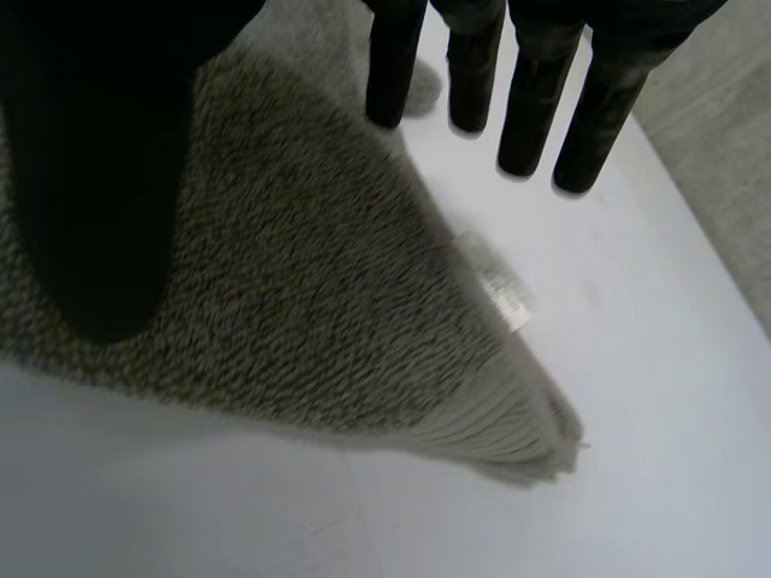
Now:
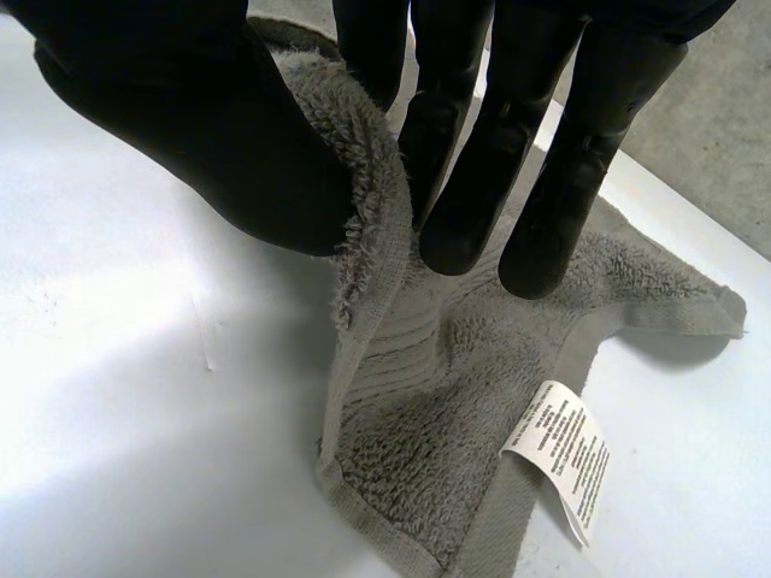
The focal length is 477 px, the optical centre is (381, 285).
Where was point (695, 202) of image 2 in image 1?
[710, 237]
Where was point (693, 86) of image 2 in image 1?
[761, 110]
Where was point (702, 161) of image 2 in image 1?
[736, 196]
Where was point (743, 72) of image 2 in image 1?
out of view
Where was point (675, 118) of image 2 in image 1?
[727, 140]
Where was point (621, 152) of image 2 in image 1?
[656, 158]
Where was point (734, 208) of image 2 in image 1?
[746, 256]
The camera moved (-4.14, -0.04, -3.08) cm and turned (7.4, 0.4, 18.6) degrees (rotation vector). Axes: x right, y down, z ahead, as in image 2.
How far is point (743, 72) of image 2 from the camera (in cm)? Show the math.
In image 1: out of view, so can't triangulate
Depth ≈ 51.5 cm
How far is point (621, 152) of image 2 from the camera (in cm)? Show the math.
In image 1: (656, 158)
Lens distortion: small
Corrected for the turn = (656, 158) rotated by (-7.4, -0.4, -18.6) degrees = (599, 145)
Shift in x = 599 − 621 = -22 px
Pixels from centre = 599 − 381 = 218 px
Depth = (focal length × move right − pixels from centre × move ahead) ÷ shift = (477 × (-4.14) − 218 × (-3.08)) ÷ (-22) = (-1974.78 − (-671.44)) ÷ (-22) = -1303.34 ÷ (-22) = 59.2 cm
